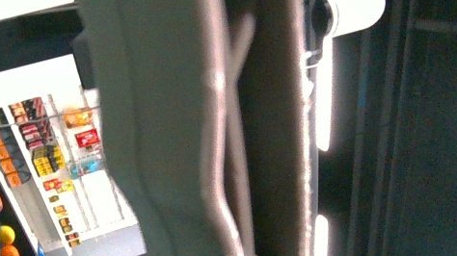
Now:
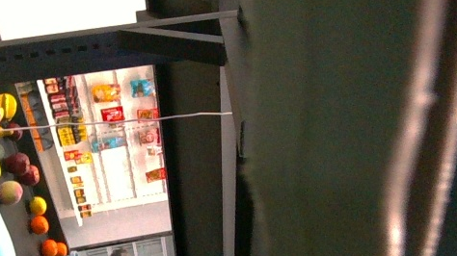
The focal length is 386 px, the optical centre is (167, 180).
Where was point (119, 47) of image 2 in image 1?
[24, 36]
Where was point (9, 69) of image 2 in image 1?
out of view
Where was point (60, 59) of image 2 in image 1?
out of view
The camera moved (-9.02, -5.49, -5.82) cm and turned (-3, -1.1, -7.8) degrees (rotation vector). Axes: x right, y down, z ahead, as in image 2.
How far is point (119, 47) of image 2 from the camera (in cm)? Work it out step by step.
Match in image 1: (24, 36)
Lens distortion: small
With the camera's turn undone = (24, 36) rotated by (3, 1.1, 7.8) degrees = (52, -4)
Shift in x = 52 - 119 = -67 px
Pixels from centre = 52 - 167 = -115 px
Depth = (focal length * move right - pixels from centre * move ahead) / shift = (386 * (-9.02) - (-115) * (-5.82)) / (-67) = (-3481.72 - 669.3) / (-67) = -4151.02 / (-67) = 62.0 cm
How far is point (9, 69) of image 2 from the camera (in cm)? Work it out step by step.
Match in image 1: out of view, so can't triangulate
Depth ≈ 60.7 cm
